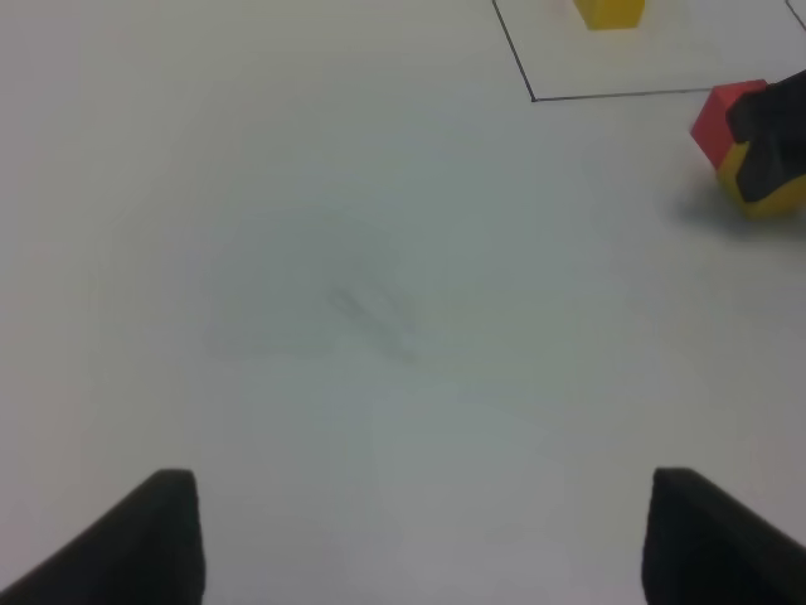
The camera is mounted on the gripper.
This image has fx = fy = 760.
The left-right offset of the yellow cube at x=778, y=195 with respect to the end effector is 7.9 inches to the right.
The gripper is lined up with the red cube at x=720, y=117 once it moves 6.9 inches to the right and 0.1 inches up.
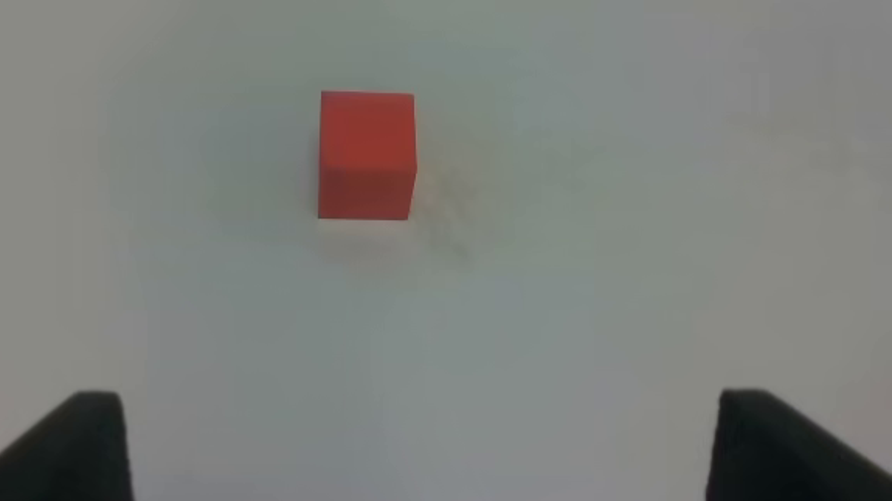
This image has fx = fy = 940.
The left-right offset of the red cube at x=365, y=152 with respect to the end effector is 0.6 inches to the left.
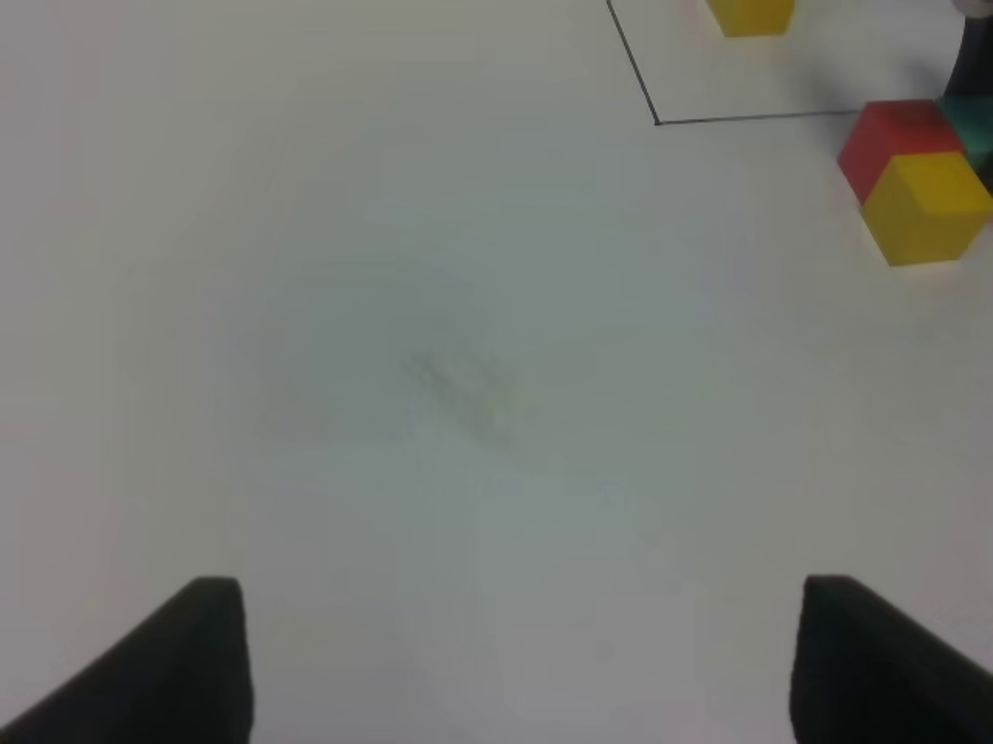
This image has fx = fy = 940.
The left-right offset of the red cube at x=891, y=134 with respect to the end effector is 7.0 inches to the right.
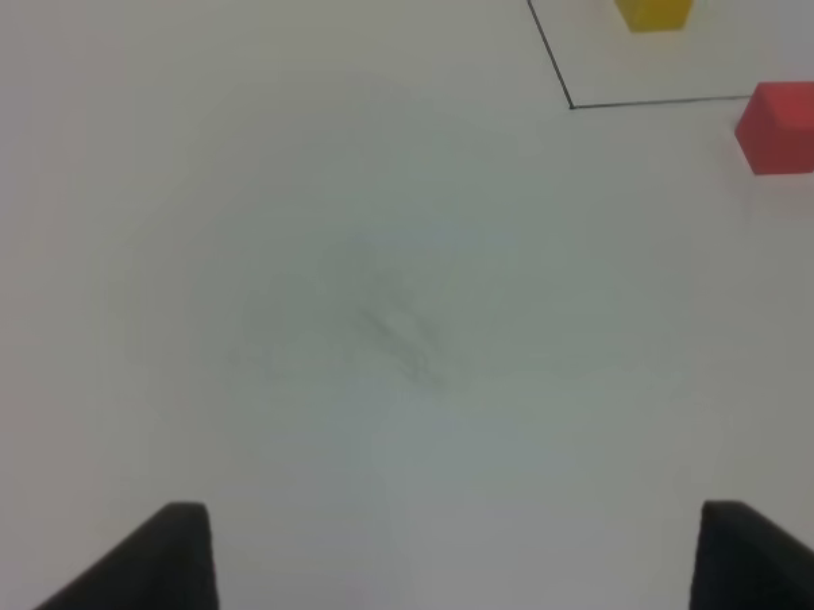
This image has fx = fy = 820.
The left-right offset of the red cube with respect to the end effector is 7.2 inches to the right.
